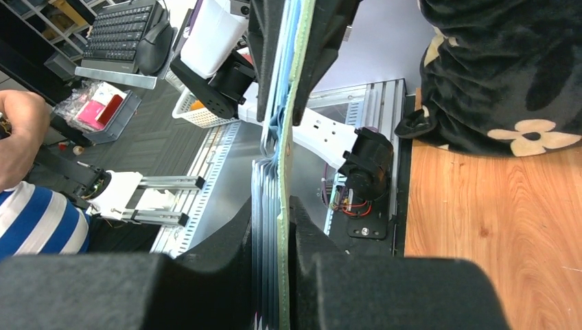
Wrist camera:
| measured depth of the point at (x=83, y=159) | 3.26 m |
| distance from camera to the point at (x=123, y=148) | 2.98 m |
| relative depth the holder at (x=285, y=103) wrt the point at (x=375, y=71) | -0.60 m |
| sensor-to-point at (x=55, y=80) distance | 3.50 m |
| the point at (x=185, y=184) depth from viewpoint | 0.81 m |
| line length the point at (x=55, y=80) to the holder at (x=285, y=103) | 4.49 m |
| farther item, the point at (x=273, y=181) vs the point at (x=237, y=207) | the point at (x=237, y=207) |
